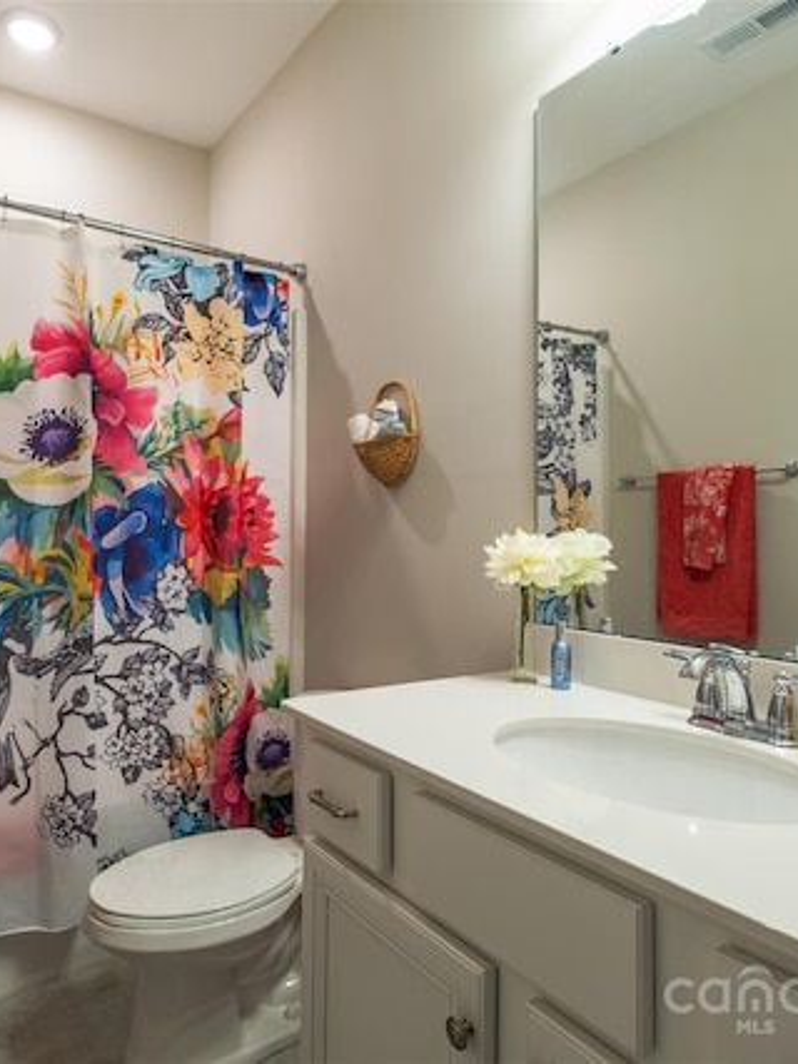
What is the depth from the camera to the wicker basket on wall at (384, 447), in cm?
159.3
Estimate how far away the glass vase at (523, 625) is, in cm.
125.5
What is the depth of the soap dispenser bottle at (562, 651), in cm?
117.3
